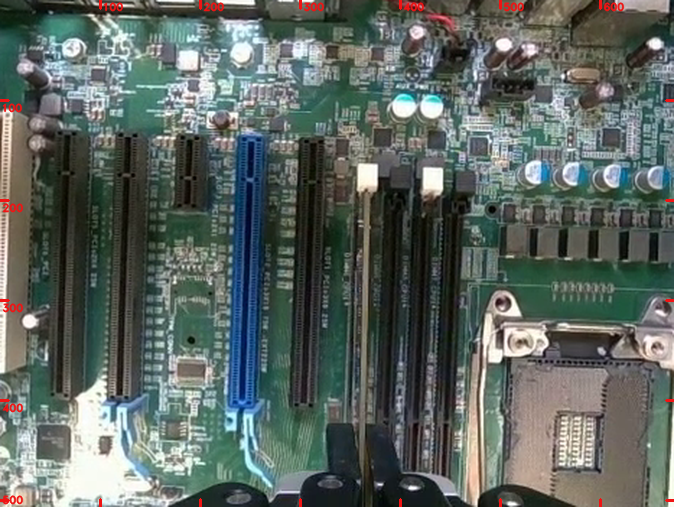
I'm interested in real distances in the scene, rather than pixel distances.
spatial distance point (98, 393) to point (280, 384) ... 6.4 centimetres
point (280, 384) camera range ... 19.6 centimetres
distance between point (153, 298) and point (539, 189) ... 13.9 centimetres
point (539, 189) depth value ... 20.0 centimetres
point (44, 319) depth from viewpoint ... 18.5 centimetres
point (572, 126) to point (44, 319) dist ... 19.2 centimetres
